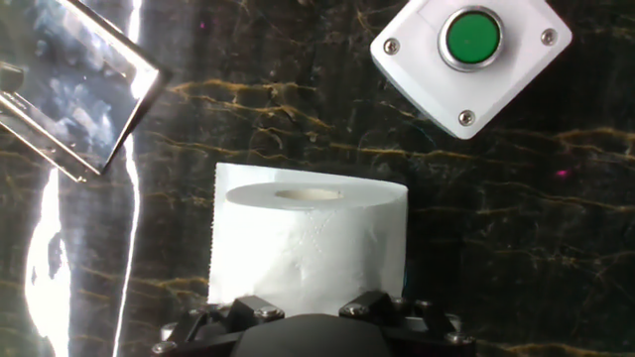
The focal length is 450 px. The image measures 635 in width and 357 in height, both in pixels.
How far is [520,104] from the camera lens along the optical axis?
286 millimetres

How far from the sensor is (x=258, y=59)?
30.8 cm

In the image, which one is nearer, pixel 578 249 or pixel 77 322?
pixel 578 249

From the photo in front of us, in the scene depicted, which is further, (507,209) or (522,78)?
(507,209)

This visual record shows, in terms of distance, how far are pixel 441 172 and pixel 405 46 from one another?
0.348ft

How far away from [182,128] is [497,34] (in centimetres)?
21.8

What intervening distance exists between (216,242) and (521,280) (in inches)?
8.44

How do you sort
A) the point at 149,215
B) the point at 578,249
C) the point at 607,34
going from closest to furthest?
the point at 607,34
the point at 578,249
the point at 149,215

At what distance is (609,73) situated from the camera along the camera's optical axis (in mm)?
275

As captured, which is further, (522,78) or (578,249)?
(578,249)

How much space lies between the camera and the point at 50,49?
323 millimetres

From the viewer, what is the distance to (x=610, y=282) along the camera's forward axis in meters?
0.293

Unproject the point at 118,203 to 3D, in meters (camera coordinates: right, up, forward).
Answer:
(-0.152, -0.022, 0.339)

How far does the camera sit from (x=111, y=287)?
0.350m

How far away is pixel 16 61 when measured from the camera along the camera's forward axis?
32.9 centimetres

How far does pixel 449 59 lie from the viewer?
0.210m

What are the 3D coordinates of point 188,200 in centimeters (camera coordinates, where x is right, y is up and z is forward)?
(-9.8, -1.9, 33.0)

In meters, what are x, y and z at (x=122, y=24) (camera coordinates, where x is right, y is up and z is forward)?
(-0.140, 0.106, 0.319)

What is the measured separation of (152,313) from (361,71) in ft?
0.792

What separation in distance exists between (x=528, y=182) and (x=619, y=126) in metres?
0.063

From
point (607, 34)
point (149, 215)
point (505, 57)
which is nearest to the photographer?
point (505, 57)

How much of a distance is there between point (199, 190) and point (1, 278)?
0.190 m

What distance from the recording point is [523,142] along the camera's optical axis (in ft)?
0.948
